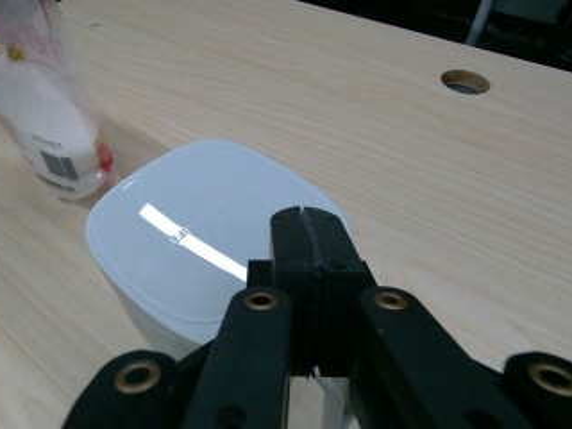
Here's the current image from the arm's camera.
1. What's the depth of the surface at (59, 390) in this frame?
The surface at (59, 390) sits about 20.2 centimetres away.
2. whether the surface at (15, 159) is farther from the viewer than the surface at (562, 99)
Nope.
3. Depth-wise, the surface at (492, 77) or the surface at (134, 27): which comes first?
It looks like the surface at (492, 77) is nearer.
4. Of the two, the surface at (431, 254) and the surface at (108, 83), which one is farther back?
The surface at (108, 83) is deeper.
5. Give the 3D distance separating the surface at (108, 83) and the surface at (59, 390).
~31.4 centimetres
